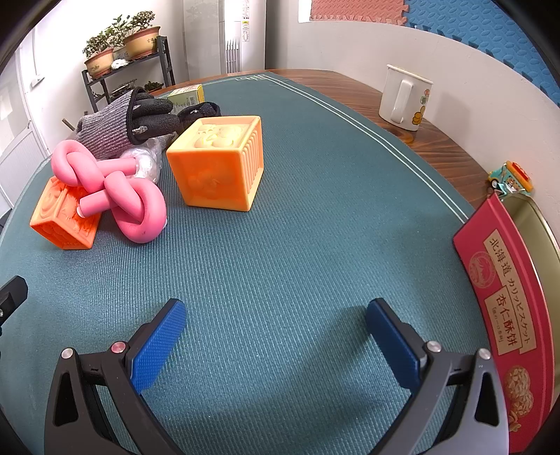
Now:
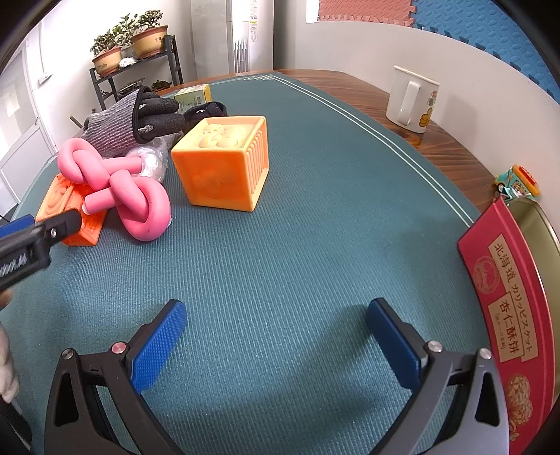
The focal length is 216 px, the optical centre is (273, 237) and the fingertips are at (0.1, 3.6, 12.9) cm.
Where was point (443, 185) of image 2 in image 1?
[437, 182]
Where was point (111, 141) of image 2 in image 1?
[105, 142]
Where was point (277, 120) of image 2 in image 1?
[271, 120]
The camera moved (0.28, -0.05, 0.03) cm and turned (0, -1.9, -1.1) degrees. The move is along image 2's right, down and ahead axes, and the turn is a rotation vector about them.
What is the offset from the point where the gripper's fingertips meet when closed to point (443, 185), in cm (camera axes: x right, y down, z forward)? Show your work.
Same point in image 1: (437, 182)
Lens distortion: too large to triangulate
Estimated depth ≈ 16.3 cm
Right of the camera ≈ 17.3 cm
Down from the camera ≈ -5.3 cm
From the fingertips = (right, down, depth) − fingertips = (17.3, -5.3, 16.3) − (0.1, 3.6, 12.9) = (17.2, -8.9, 3.4) cm
Would closing now pinch that exact spot? no
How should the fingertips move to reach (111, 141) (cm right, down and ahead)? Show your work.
Same point in image 1: (105, 142)
Lens distortion: too large to triangulate
Estimated depth ≈ 13.7 cm
Right of the camera ≈ -14.5 cm
Down from the camera ≈ -8.6 cm
From the fingertips = (right, down, depth) − fingertips = (-14.5, -8.6, 13.7) − (0.1, 3.6, 12.9) = (-14.6, -12.2, 0.8) cm
Would closing now pinch that exact spot? no
